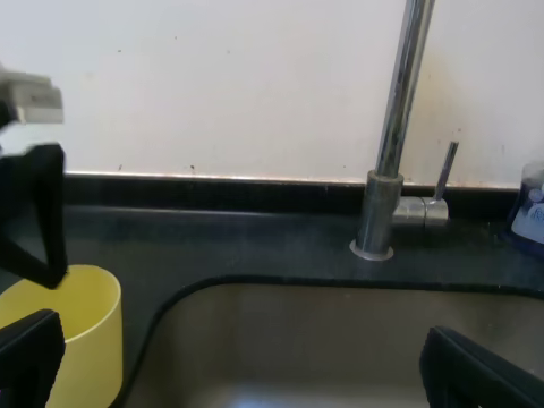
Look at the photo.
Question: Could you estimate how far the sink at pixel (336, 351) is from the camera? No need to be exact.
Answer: 43 cm

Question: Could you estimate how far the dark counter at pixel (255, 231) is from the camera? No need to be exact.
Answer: 47 cm

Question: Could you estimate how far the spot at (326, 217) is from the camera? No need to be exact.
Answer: 51 cm

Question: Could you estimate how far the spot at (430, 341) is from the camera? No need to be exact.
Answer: 10 cm

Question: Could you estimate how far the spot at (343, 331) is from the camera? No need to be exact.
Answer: 41 cm

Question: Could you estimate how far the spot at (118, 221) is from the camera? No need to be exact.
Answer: 48 cm

